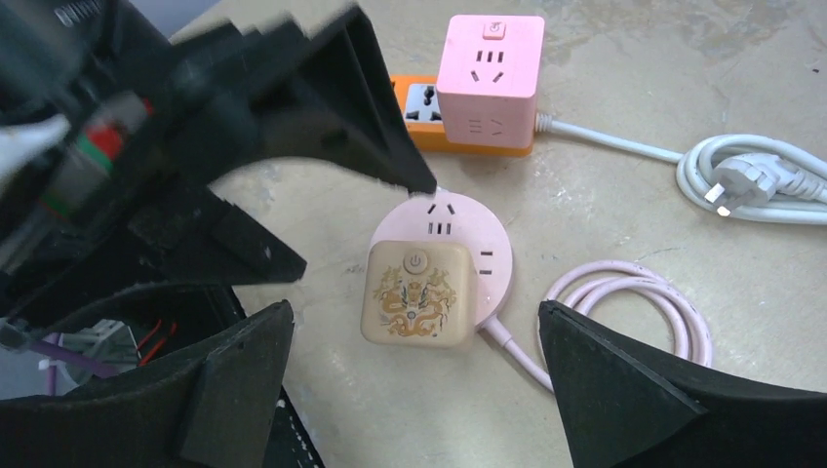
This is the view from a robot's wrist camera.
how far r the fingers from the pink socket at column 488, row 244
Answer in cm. about 14.5cm
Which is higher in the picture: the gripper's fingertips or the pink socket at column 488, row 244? the pink socket at column 488, row 244
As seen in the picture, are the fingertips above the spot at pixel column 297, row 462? yes
